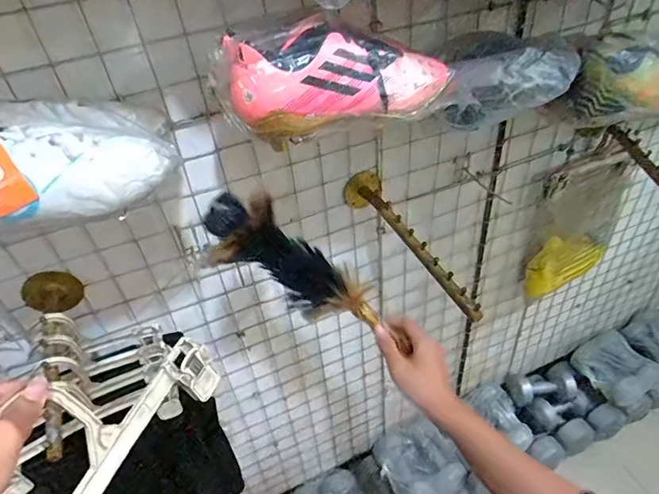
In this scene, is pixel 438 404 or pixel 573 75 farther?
pixel 573 75

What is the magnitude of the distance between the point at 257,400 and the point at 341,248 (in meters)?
0.412

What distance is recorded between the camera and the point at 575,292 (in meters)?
1.314

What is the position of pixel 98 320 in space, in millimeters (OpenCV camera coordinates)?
(-364, 116, 712)

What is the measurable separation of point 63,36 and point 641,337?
67.43 inches

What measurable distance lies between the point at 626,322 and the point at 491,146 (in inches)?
41.80

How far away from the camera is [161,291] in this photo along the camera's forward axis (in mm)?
728

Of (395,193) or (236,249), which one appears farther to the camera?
(395,193)

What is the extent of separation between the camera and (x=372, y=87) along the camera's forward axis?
1.528 ft

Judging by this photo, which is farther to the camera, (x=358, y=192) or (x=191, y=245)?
(x=358, y=192)

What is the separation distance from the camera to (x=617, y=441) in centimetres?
132.5

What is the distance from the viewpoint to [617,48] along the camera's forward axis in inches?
24.47

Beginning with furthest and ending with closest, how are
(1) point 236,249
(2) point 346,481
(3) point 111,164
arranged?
(2) point 346,481 → (1) point 236,249 → (3) point 111,164

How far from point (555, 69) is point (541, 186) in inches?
17.01

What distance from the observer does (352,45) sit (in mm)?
456

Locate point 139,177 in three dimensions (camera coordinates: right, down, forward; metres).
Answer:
(-0.178, -0.065, 0.422)

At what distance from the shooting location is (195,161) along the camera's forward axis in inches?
24.51

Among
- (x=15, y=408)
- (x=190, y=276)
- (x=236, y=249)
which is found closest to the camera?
(x=15, y=408)

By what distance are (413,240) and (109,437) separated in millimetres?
472

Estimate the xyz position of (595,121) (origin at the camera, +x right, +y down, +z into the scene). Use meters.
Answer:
(0.385, -0.182, 0.651)

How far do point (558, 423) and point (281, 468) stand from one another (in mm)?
823

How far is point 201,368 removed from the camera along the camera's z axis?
0.424 m

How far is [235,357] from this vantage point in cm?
88.3
